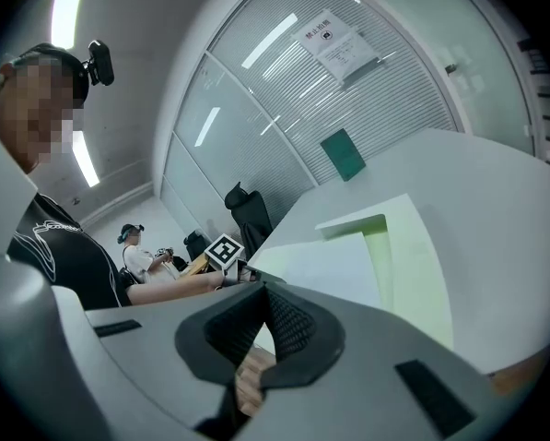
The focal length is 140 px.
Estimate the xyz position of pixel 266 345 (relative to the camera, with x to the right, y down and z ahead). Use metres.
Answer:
(-0.014, 0.246, 0.222)

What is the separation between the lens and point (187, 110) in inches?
47.62

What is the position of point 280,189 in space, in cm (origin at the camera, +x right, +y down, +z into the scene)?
(5.2, -28.8, 127.4)

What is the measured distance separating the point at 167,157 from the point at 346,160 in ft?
8.559

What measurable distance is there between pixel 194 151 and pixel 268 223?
4.580ft

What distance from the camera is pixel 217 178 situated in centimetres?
159.0

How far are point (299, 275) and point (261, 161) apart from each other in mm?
1110

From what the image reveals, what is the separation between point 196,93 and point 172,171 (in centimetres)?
142.3

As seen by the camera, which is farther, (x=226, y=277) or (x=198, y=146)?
(x=198, y=146)

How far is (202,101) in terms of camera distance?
3.547ft

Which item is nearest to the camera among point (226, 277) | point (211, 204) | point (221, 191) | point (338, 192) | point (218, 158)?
point (226, 277)

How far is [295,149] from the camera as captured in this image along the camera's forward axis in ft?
3.263

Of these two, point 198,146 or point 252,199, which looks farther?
point 198,146

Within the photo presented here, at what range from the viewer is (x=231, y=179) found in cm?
148.9

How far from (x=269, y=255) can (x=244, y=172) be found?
105.9 cm

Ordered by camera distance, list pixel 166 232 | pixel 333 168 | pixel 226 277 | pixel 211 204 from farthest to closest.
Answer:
pixel 166 232
pixel 211 204
pixel 333 168
pixel 226 277

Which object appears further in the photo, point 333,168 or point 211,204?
point 211,204

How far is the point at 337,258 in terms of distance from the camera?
31.2 centimetres

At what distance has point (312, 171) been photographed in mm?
1031

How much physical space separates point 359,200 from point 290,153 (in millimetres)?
760

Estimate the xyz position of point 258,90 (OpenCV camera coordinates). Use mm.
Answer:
(-119, -1009, 837)

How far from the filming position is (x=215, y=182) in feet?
5.398

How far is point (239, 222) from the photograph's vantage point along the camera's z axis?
1371mm
